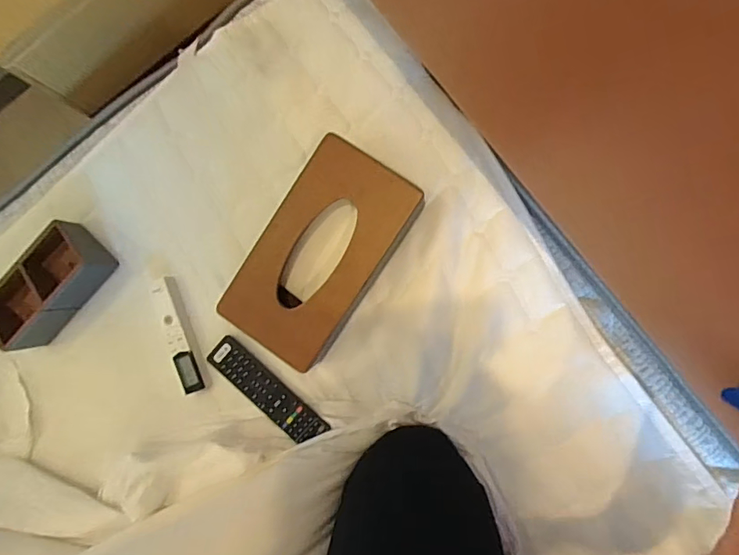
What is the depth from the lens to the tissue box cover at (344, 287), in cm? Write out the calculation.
Edge pixels: (379, 161), (260, 345)
Physical size across the line of sight ≈ 26.5 cm
Size in pixels = √((379 − 260)² + (345 − 161)²) = 219 px
Focal length ≈ 480 px
Depth = focal length × physical size ÷ size in pixels = 480 × 26.5 ÷ 219 = 58.1 cm
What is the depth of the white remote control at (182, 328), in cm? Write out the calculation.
Edge pixels: (160, 278), (197, 391)
Physical size across the line of sight ≈ 15.9 cm
Size in pixels = √((197 − 160)² + (391 − 278)²) = 119 px
Depth = focal length × physical size ÷ size in pixels = 480 × 15.9 ÷ 119 = 64.1 cm
